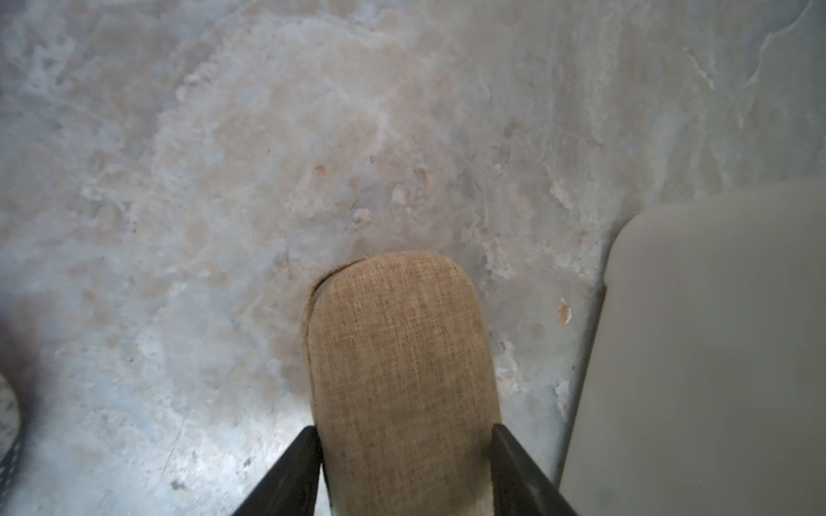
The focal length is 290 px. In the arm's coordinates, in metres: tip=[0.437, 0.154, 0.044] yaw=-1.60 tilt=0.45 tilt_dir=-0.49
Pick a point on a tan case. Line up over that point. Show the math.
Tan case: at (401, 357)
Going straight down, the gripper lands at: (401, 439)
Error right in the picture ≈ -0.002 m
Error up in the picture ≈ 0.027 m
Picture right, in the arm's axes = (cos(yaw), sin(yaw)) = (cos(-1.60), sin(-1.60)) = (-0.029, -1.000)
Picture up, in the arm's axes = (-sin(yaw), cos(yaw)) = (1.000, -0.029)
Move = error right × picture right + error up × picture up = -0.002 × (-0.029, -1.000) + 0.027 × (1.000, -0.029) = (0.027, 0.001) m
Target = tip + move = (0.437, 0.154) + (0.027, 0.001) = (0.464, 0.155) m
Length of the move = √(0.027² + 0.001²) = 0.027 m
Lined up before moving (within 0.02 m)? 0.027 ≥ 0.02, so no
